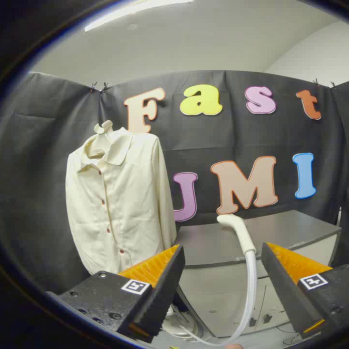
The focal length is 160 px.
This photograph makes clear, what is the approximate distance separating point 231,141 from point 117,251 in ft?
2.454

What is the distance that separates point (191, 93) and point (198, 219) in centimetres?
81.0

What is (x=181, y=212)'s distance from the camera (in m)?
0.807

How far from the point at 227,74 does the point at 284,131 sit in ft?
1.827

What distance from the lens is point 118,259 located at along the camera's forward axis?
416 millimetres

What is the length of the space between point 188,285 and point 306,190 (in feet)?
2.723

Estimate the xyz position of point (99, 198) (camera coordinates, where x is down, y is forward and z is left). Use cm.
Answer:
(8.2, 45.5, 24.9)

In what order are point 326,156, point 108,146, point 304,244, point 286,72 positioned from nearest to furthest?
point 304,244 < point 108,146 < point 326,156 < point 286,72

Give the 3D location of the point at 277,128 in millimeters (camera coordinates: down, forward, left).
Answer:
(-303, 685, -545)

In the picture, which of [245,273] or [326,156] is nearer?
[245,273]

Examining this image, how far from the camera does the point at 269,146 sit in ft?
2.284

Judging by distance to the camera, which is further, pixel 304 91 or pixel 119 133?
pixel 304 91

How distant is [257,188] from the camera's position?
2.324 ft

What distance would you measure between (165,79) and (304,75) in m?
1.254

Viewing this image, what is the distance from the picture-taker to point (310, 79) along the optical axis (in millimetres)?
701

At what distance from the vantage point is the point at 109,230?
0.432 metres

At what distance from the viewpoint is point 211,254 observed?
13.83 inches

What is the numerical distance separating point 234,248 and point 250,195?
0.437 metres

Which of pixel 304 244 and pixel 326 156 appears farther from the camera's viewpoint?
pixel 326 156

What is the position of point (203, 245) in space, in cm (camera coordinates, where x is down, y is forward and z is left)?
(24.3, 42.2, -7.4)

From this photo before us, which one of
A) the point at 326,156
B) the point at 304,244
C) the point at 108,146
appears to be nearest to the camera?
the point at 304,244

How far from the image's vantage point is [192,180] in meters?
0.788

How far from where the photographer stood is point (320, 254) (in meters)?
0.245
